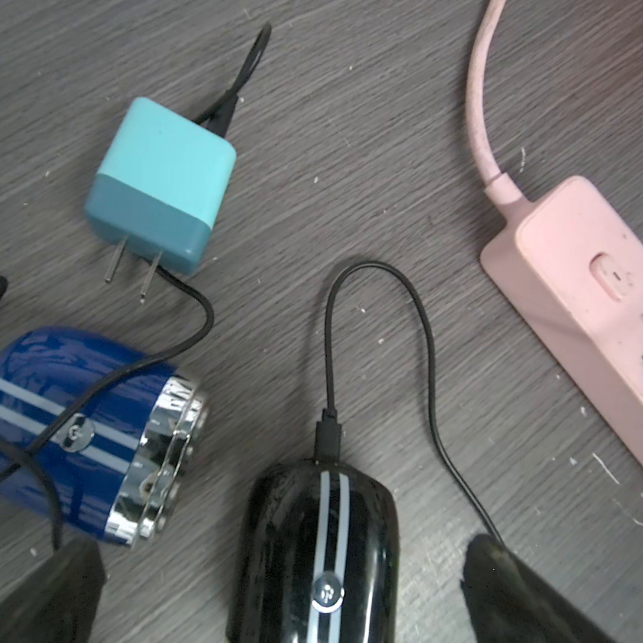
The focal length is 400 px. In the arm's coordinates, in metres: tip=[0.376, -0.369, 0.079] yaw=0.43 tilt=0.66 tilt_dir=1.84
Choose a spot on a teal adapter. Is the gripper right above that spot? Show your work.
Teal adapter: at (156, 190)
Going straight down, the gripper lands at: (262, 523)
Offset right in the picture ≈ -0.037 m
Offset up in the picture ≈ 0.102 m
Picture right, in the arm's axes = (cos(yaw), sin(yaw)) = (cos(0.43), sin(0.43)) = (0.909, 0.417)
Picture up, in the arm's axes = (-sin(yaw), cos(yaw)) = (-0.417, 0.909)
Move = offset right * picture right + offset up * picture up = -0.037 * (0.909, 0.417) + 0.102 * (-0.417, 0.909) = (-0.076, 0.077) m
Goal = tip + move = (0.376, -0.369) + (-0.076, 0.077) = (0.300, -0.292) m
Distance to move = sqrt((-0.076)^2 + 0.077^2) = 0.108 m
Lined up (within 0.02 m)? 0.108 >= 0.02, so no
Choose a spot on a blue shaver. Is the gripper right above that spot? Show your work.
Blue shaver: at (91, 429)
Going straight down, the gripper lands at: (262, 523)
Offset right in the picture ≈ -0.052 m
Offset up in the picture ≈ 0.028 m
Picture right, in the arm's axes = (cos(yaw), sin(yaw)) = (cos(0.43), sin(0.43)) = (0.909, 0.417)
Picture up, in the arm's axes = (-sin(yaw), cos(yaw)) = (-0.417, 0.909)
Move = offset right * picture right + offset up * picture up = -0.052 * (0.909, 0.417) + 0.028 * (-0.417, 0.909) = (-0.059, 0.004) m
Goal = tip + move = (0.376, -0.369) + (-0.059, 0.004) = (0.317, -0.365) m
Distance to move = sqrt((-0.059)^2 + 0.004^2) = 0.059 m
Lined up (within 0.02 m)? 0.059 >= 0.02, so no
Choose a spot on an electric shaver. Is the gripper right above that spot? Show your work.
Electric shaver: at (315, 565)
Going straight down, the gripper lands at: (262, 523)
Offset right in the picture ≈ 0.015 m
Offset up in the picture ≈ -0.010 m
Picture right, in the arm's axes = (cos(yaw), sin(yaw)) = (cos(0.43), sin(0.43)) = (0.909, 0.417)
Picture up, in the arm's axes = (-sin(yaw), cos(yaw)) = (-0.417, 0.909)
Move = offset right * picture right + offset up * picture up = 0.015 * (0.909, 0.417) + (-0.010) * (-0.417, 0.909) = (0.018, -0.003) m
Goal = tip + move = (0.376, -0.369) + (0.018, -0.003) = (0.394, -0.372) m
Distance to move = sqrt(0.018^2 + (-0.003)^2) = 0.018 m
Lined up (within 0.02 m)? 0.018 < 0.02, so yes
